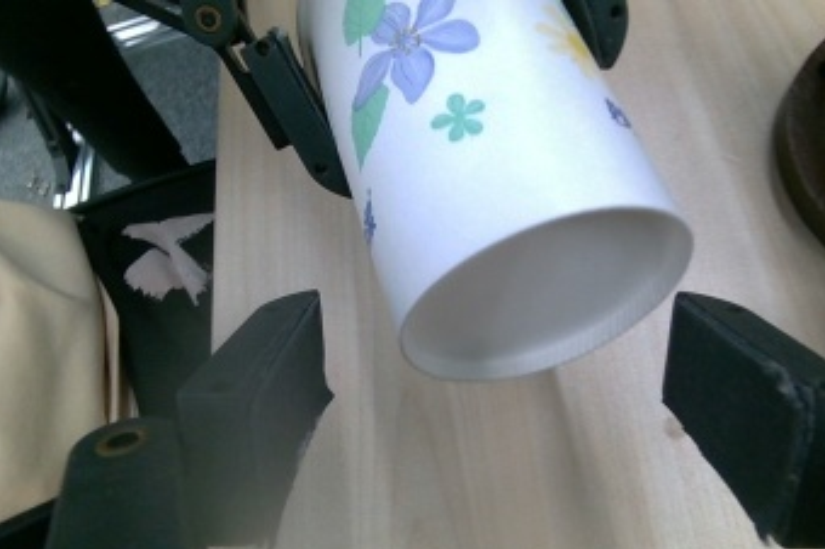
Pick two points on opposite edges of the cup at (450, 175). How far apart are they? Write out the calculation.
Real size: about 4.8 cm
Opposite edges: (357, 207), (624, 118)
Apparent size = sqrt((624 - 357)^2 + (207 - 118)^2) = 281 px
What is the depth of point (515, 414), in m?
0.166
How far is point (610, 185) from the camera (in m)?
0.077
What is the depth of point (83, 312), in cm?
24.8
